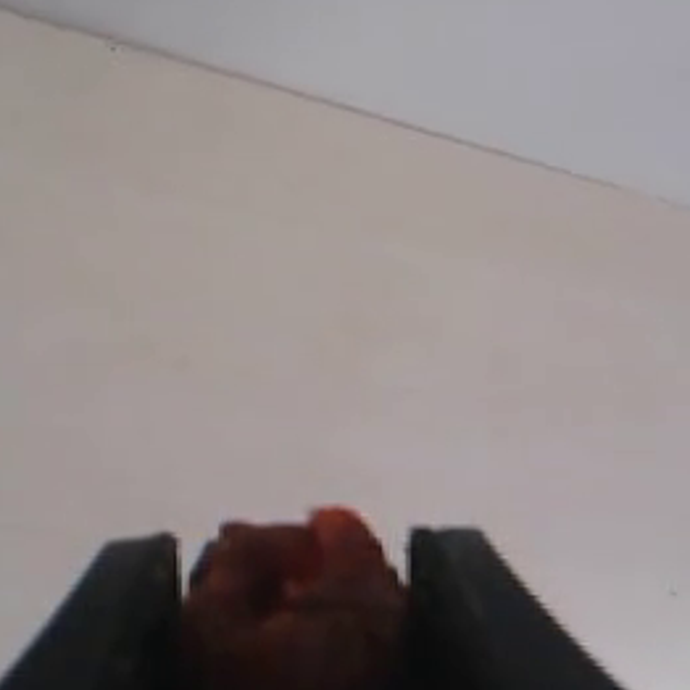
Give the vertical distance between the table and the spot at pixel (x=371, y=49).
3.3 centimetres
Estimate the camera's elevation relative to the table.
28.0 centimetres
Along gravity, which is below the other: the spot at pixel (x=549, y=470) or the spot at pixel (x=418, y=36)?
the spot at pixel (x=549, y=470)
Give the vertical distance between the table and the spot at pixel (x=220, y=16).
2.5 centimetres
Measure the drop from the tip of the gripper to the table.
18.7 centimetres
